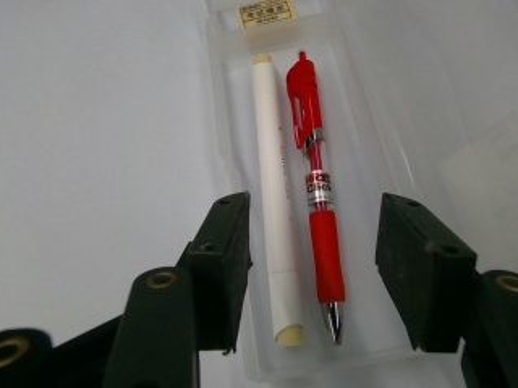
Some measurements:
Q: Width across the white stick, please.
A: 0.012 m
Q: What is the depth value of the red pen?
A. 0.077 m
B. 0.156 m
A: B
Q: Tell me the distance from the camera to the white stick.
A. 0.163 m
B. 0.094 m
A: A
